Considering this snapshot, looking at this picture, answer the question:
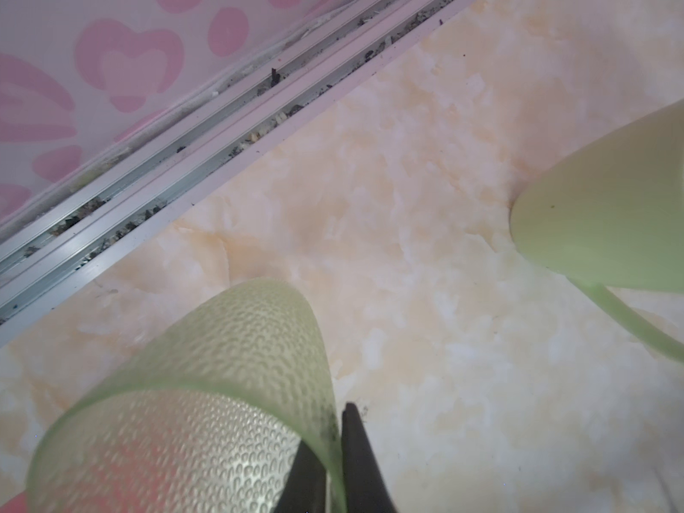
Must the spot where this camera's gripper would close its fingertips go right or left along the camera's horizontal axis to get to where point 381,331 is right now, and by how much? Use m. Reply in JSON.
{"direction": "right", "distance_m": 0.031}

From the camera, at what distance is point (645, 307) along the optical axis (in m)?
0.227

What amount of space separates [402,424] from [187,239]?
0.595ft

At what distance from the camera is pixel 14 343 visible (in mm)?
162

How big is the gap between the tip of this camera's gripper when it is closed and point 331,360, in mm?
97

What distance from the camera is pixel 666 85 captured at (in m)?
0.236

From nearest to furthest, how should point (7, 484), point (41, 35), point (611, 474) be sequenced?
point (41, 35) < point (7, 484) < point (611, 474)

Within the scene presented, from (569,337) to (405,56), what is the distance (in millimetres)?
225

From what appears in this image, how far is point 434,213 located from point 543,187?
0.064 m

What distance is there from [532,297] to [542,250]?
44 mm

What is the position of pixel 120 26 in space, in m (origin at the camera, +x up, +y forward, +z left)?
(0.119, 0.153, 0.122)

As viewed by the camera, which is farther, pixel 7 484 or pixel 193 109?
pixel 193 109

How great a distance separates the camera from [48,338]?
0.164 metres

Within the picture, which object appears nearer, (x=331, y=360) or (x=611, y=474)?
(x=331, y=360)

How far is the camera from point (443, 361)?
0.201 m

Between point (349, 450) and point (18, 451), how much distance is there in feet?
0.719

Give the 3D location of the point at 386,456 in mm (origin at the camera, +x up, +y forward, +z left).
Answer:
(-125, 193, -29)

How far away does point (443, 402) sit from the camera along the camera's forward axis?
200mm

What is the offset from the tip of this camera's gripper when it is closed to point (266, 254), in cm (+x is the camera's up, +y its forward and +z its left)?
(5.2, 9.2, 4.6)

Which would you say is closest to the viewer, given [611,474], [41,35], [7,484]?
[41,35]

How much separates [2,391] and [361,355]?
21.4cm

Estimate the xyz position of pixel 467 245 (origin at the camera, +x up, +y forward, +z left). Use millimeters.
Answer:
(7, 207, -89)

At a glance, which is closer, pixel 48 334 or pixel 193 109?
pixel 48 334

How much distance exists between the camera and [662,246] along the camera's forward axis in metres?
0.120

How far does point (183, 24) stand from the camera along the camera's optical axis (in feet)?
0.574

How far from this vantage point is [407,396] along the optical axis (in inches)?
7.74

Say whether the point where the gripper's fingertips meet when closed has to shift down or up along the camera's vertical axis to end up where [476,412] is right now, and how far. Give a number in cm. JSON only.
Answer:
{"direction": "down", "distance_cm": 5.1}
